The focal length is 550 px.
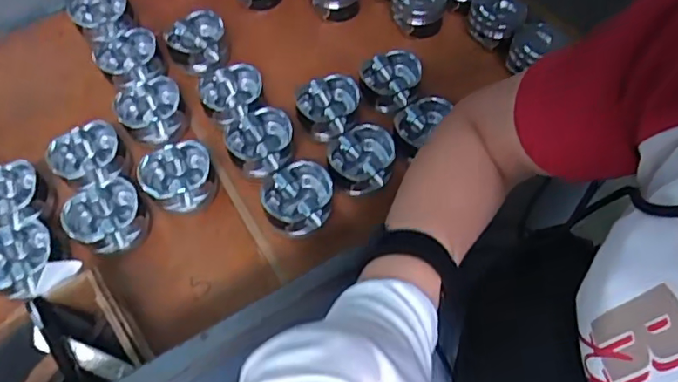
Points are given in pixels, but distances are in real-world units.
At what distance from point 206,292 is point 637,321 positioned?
494 millimetres

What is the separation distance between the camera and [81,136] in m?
0.707

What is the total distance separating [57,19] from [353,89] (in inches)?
20.13

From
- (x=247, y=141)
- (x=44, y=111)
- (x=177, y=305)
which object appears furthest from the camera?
(x=44, y=111)

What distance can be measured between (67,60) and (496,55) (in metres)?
0.653

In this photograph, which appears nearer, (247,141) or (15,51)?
(247,141)

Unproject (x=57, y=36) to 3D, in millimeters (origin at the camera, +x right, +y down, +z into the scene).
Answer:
(-441, -243, 877)

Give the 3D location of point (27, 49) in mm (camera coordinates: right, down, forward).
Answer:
(-477, -217, 859)

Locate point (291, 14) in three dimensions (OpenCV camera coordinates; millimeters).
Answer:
(-73, -272, 847)

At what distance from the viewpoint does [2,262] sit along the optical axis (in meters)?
0.643

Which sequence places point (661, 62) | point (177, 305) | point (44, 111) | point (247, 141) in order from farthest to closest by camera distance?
point (44, 111) → point (247, 141) → point (177, 305) → point (661, 62)

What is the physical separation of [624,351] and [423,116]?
0.486 m

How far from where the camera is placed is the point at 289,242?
669mm

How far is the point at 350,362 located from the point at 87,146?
58.1cm

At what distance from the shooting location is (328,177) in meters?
0.656

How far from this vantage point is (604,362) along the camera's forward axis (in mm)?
284

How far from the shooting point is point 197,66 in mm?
784

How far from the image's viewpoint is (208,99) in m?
0.753

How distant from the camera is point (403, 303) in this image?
0.312 metres

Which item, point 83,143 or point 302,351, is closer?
point 302,351

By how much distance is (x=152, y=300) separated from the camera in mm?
654

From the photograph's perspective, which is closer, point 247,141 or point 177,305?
point 177,305
